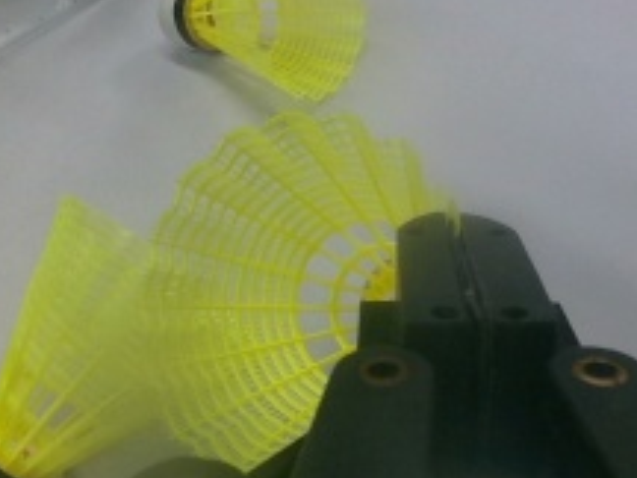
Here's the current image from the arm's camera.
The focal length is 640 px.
depth of the point at 502,10	26 centimeters
the point at 567,184 distance from viewpoint	20 centimeters
farthest of the point at 172,376 and the point at 508,169	The point at 508,169
closer: the point at 606,13 or the point at 493,447	The point at 493,447
the point at 33,287 depth estimate	16 centimeters
the point at 33,287 to the point at 508,169 dist	14 centimeters
direct distance the point at 567,184–the point at 493,447	14 centimeters
